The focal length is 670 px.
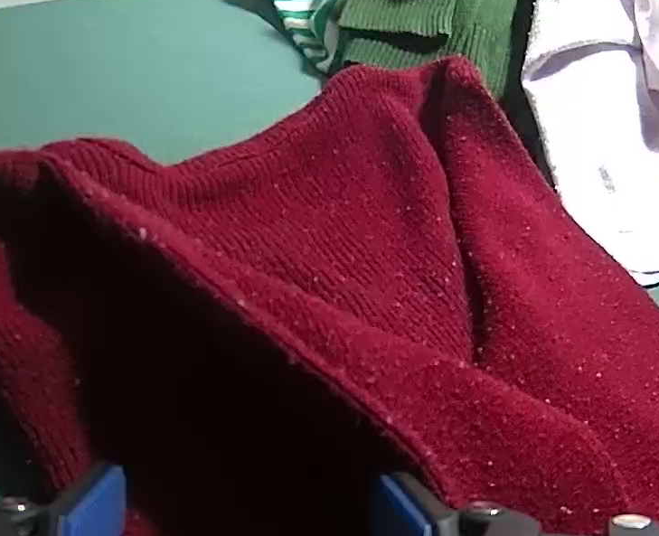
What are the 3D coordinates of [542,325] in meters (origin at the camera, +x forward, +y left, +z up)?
(0.249, -0.082, -0.021)

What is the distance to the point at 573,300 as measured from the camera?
0.898ft

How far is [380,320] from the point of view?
251 mm

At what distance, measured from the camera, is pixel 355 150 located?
324 millimetres

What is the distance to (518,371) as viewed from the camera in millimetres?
236

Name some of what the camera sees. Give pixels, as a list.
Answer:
- maroon sweater (326, 292)

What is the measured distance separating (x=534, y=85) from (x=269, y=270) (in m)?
0.214

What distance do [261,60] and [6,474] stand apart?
0.300 meters

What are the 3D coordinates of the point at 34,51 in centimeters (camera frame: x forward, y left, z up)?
(34.3, 16.4, 12.5)

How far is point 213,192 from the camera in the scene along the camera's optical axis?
0.918ft

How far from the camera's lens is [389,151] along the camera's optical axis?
1.069 ft

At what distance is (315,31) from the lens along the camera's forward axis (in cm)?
41.4

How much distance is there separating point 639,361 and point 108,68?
0.999ft

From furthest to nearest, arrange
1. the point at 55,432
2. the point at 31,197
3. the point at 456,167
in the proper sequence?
the point at 456,167 → the point at 31,197 → the point at 55,432

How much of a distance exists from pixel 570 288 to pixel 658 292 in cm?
9.7

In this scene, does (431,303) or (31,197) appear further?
(431,303)

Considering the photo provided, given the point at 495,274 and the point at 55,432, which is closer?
the point at 55,432

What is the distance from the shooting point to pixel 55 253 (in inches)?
7.82
